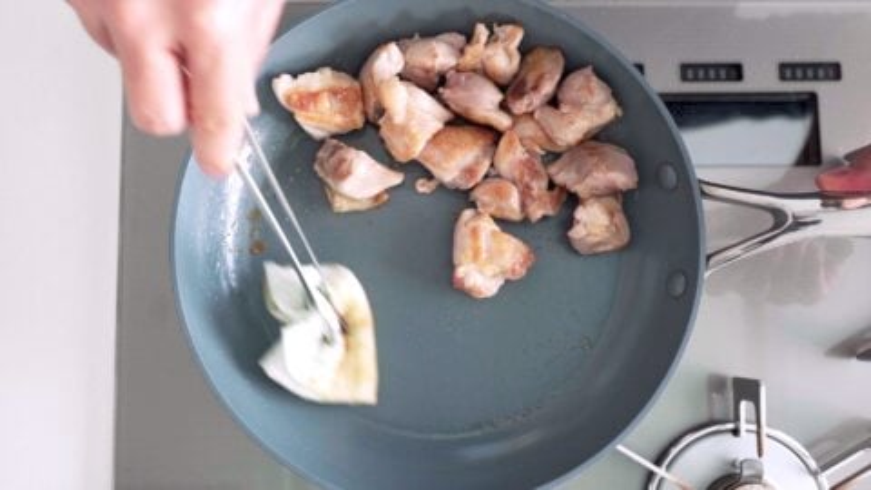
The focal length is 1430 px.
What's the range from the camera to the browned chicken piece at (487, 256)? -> 71.7 cm
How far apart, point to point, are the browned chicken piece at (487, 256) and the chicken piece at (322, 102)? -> 11.4 cm
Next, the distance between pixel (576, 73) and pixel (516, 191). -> 6.7 cm
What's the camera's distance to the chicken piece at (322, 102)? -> 71.9 cm
